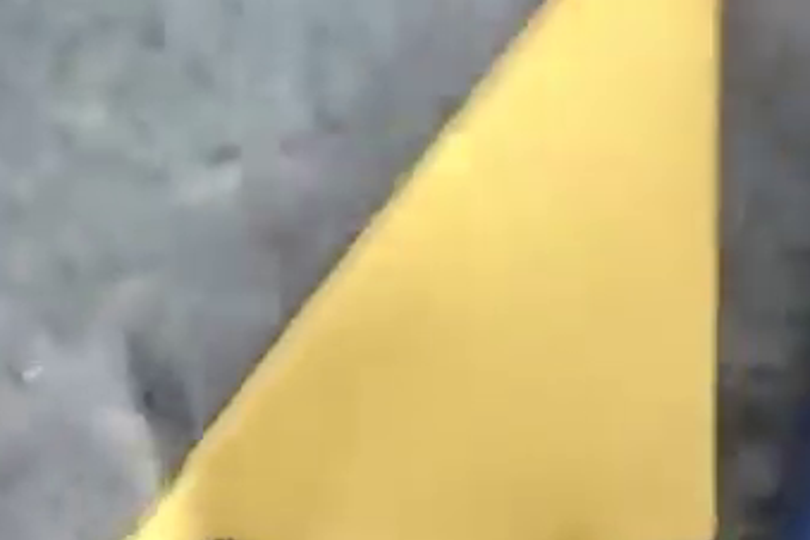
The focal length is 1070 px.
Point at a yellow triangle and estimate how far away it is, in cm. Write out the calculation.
Location: (488, 395)
Opposite edges: (395, 199), (714, 451)
Size in the image = sqrt((714 - 395)^2 + (451 - 199)^2) = 407 px
Physical size: about 4.3 cm
Distance = focal length * physical size / size in the image = 1070 * 4.3 / 407 = 11.3 cm
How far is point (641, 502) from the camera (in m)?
0.116
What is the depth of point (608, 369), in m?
0.110
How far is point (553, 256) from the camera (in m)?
0.105
